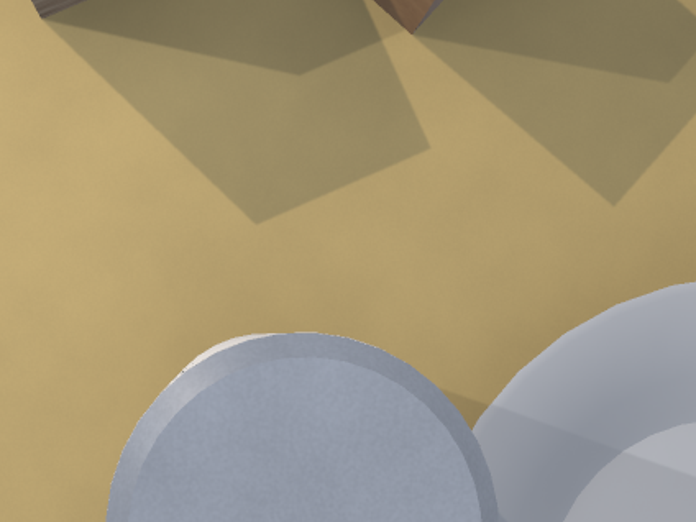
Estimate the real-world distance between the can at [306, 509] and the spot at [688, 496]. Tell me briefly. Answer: It's about 17 cm.
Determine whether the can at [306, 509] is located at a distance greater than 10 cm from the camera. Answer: yes
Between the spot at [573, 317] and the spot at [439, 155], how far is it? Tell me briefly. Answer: Just about 6 cm.
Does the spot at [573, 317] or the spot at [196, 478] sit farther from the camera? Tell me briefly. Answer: The spot at [573, 317] is further.
